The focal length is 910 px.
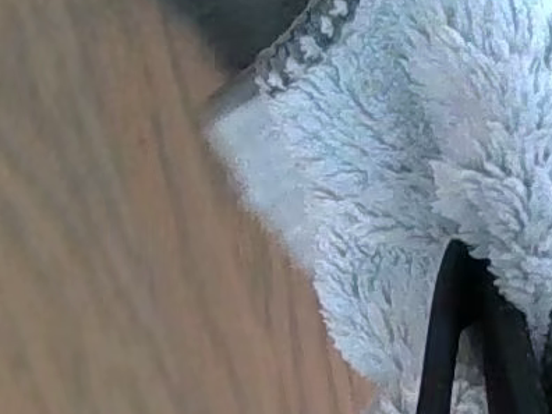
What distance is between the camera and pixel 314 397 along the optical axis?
0.265m

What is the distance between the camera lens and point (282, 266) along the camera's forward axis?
9.75 inches

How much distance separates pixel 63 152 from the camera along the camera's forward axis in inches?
9.77

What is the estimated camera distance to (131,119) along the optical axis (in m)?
0.239

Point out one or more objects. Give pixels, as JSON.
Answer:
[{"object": "fluffy cloth", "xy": [544, 59]}]

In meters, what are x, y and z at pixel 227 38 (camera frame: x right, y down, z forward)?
(-0.010, -0.039, 0.223)

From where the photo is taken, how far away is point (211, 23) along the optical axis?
0.222 m

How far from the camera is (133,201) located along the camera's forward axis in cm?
25.0

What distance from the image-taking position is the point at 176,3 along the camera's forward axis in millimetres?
223

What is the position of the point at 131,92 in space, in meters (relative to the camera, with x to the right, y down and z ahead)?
(-0.034, -0.027, 0.236)

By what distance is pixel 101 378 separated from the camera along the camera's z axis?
278 mm
